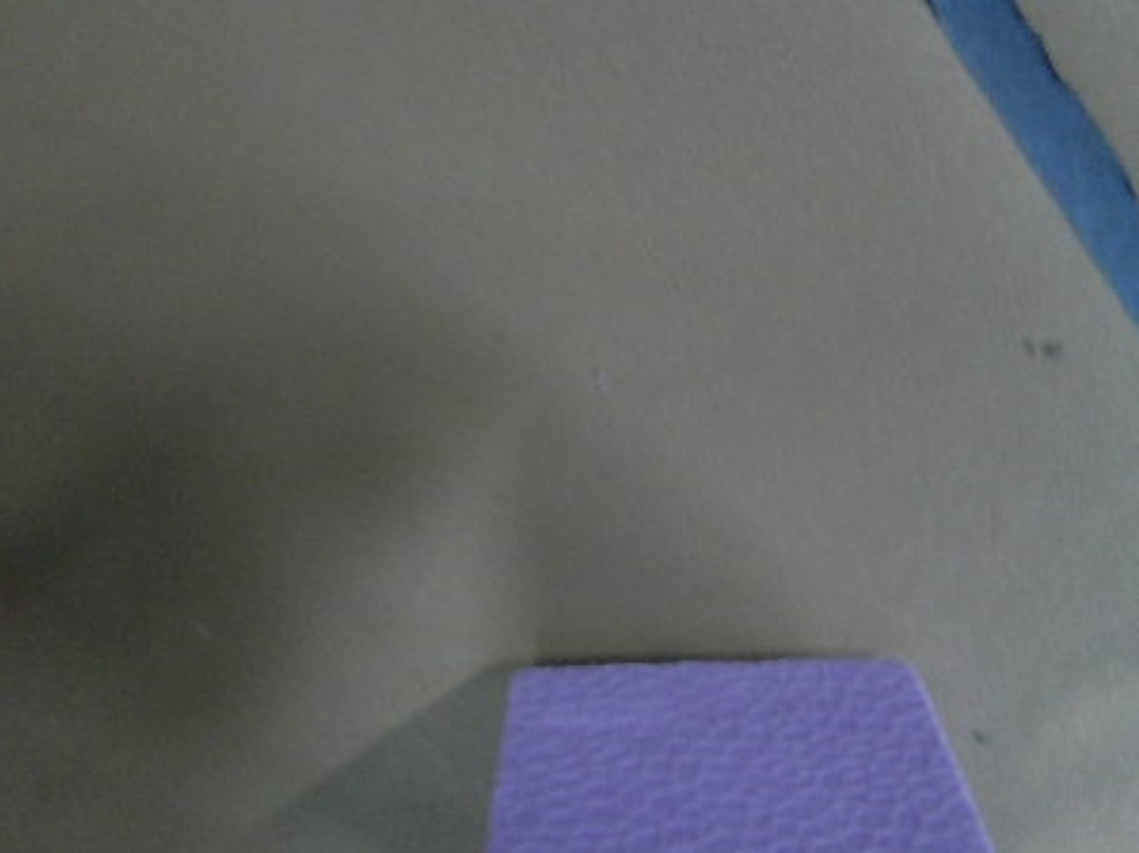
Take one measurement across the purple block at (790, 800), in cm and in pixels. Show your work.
True span ~ 6.1 cm
Edges: (495, 800), (968, 800)
Apparent span = 968 - 495 = 473 px
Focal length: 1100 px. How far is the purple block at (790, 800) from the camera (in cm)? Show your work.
Depth = focal length * true span / apparent span = 1100 * 6.1 / 473 = 14.2 cm
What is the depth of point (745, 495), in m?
0.17
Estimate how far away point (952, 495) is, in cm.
16.8
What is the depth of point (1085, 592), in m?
0.17
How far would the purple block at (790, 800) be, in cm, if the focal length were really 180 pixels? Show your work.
Depth = focal length * true span / apparent span = 180 * 6.1 / 473 = 2.3 cm
